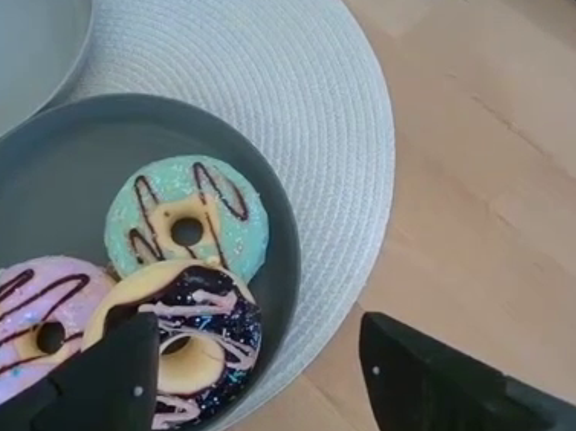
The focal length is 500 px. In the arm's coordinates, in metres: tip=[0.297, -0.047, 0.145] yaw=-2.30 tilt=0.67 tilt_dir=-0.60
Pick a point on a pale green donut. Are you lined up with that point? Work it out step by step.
Pale green donut: at (187, 228)
Spot straight below the gripper: (273, 382)
Error right in the image ≈ -0.042 m
Error up in the image ≈ 0.077 m
Image right, in the arm's axes = (cos(yaw), sin(yaw)) = (cos(-2.30), sin(-2.30)) = (-0.666, -0.746)
Image up, in the arm's axes = (-sin(yaw), cos(yaw)) = (0.746, -0.666)
Move = error right × image right + error up × image up = -0.042 × (-0.666, -0.746) + 0.077 × (0.746, -0.666) = (0.085, -0.020) m
New position = tip + move = (0.297, -0.047) + (0.085, -0.020) = (0.382, -0.067) m
Distance to move = √(0.085² + (-0.020)²) = 0.087 m
Lined up (within 0.02 m)? 0.087 ≥ 0.02, so no
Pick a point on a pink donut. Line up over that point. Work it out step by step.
Pink donut: at (34, 330)
Spot straight below the gripper: (273, 382)
Error right in the image ≈ -0.114 m
Error up in the image ≈ 0.023 m
Image right, in the arm's axes = (cos(yaw), sin(yaw)) = (cos(-2.30), sin(-2.30)) = (-0.666, -0.746)
Image up, in the arm's axes = (-sin(yaw), cos(yaw)) = (0.746, -0.666)
Move = error right × image right + error up × image up = -0.114 × (-0.666, -0.746) + 0.023 × (0.746, -0.666) = (0.093, 0.070) m
New position = tip + move = (0.297, -0.047) + (0.093, 0.070) = (0.390, 0.023) m
Distance to move = √(0.093² + 0.070²) = 0.116 m
Already lined up (within 0.02 m)? 0.116 ≥ 0.02, so no
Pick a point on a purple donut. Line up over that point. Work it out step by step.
Purple donut: at (196, 340)
Spot straight below the gripper: (273, 382)
Error right in the image ≈ -0.033 m
Error up in the image ≈ 0.016 m
Image right, in the arm's axes = (cos(yaw), sin(yaw)) = (cos(-2.30), sin(-2.30)) = (-0.666, -0.746)
Image up, in the arm's axes = (-sin(yaw), cos(yaw)) = (0.746, -0.666)
Move = error right × image right + error up × image up = -0.033 × (-0.666, -0.746) + 0.016 × (0.746, -0.666) = (0.034, 0.014) m
New position = tip + move = (0.297, -0.047) + (0.034, 0.014) = (0.331, -0.033) m
Distance to move = √(0.034² + 0.014²) = 0.037 m
Already lined up (within 0.02 m)? 0.037 ≥ 0.02, so no
